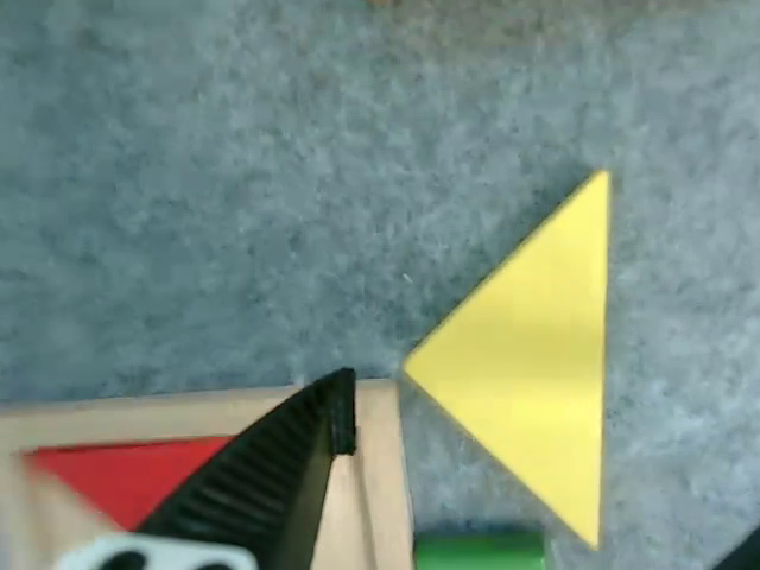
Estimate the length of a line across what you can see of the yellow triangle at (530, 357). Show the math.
Actual span: about 5.1 cm
Opposite edges: (410, 354), (605, 360)
Span in the image = sqrt((605 - 410)^2 + (360 - 354)^2) = 195 px
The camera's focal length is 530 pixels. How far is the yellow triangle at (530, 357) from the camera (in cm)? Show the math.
Distance = focal length * actual span / span in the image = 530 * 5.1 / 195 = 13.9 cm
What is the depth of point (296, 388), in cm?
15.4
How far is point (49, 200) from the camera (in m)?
0.154
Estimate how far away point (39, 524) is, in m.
0.164
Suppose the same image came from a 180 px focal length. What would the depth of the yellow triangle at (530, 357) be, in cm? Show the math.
Distance = focal length * actual span / span in the image = 180 * 5.1 / 195 = 4.7 cm
